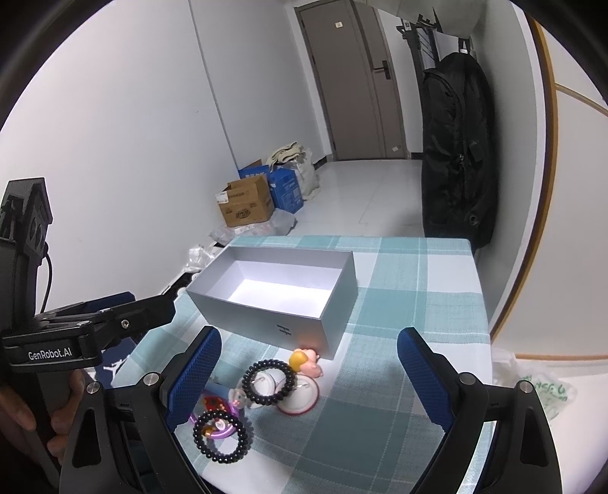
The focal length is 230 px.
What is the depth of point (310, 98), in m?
2.046
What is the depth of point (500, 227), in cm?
34.7
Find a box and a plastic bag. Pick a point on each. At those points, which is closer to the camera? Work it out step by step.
Box: pixel (290, 299), depth ≈ 29.6 cm
Plastic bag: pixel (281, 222), depth ≈ 128.7 cm
Depths: 29.6 < 128.7
Answer: box
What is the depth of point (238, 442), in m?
0.149
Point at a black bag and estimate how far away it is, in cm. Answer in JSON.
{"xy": [459, 162], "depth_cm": 33.0}
